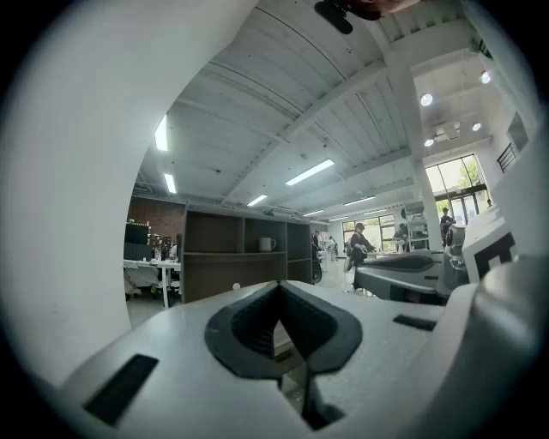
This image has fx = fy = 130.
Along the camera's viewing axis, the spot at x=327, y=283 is 3.09 m out.
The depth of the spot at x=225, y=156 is 2.52 m.
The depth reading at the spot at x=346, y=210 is 4.34 m.
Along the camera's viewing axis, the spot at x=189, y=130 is 1.74 m out.
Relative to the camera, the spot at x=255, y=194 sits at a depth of 4.29 m.
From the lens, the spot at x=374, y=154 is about 2.30 m away.
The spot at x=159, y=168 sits 2.44 m from the camera.
